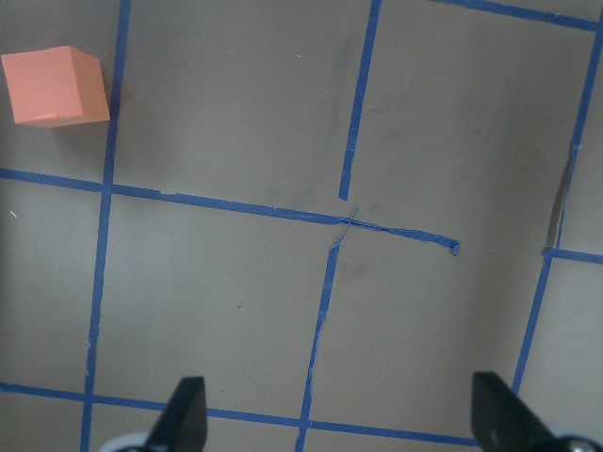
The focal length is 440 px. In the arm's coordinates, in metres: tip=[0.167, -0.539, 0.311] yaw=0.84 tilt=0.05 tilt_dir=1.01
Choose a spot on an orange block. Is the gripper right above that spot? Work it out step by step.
Orange block: pixel (55, 84)
Going straight down, the gripper lands at: (301, 253)
Error right in the image ≈ -0.213 m
Error up in the image ≈ 0.166 m
Image right, in the arm's axes = (cos(yaw), sin(yaw)) = (cos(0.84), sin(0.84)) = (0.667, 0.745)
Image up, in the arm's axes = (-sin(yaw), cos(yaw)) = (-0.745, 0.667)
Move = error right × image right + error up × image up = -0.213 × (0.667, 0.745) + 0.166 × (-0.745, 0.667) = (-0.266, -0.048) m
Goal = tip + move = (0.167, -0.539) + (-0.266, -0.048) = (-0.099, -0.587) m
Distance to move = √((-0.266)² + (-0.048)²) = 0.270 m
Lined up (within 0.02 m)? 0.270 ≥ 0.02, so no
